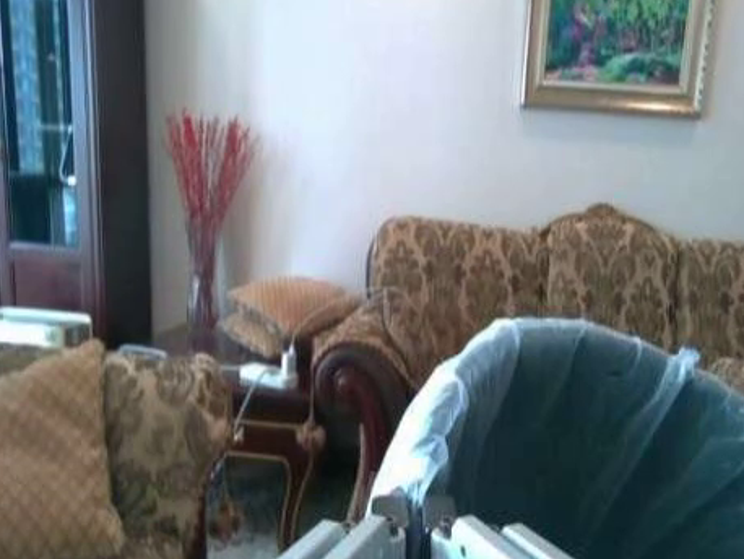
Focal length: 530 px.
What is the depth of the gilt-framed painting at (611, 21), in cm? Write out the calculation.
Physical span ≈ 78.9 cm
Edges: (531, 17), (710, 28)
Apparent span = √((710 - 531)² + (28 - 17)²) = 179 px
Depth = focal length · physical span / apparent span = 530 · 78.9 / 179 = 233.6 cm
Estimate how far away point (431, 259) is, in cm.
225.1
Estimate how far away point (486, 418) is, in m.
0.261
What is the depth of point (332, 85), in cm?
250.6
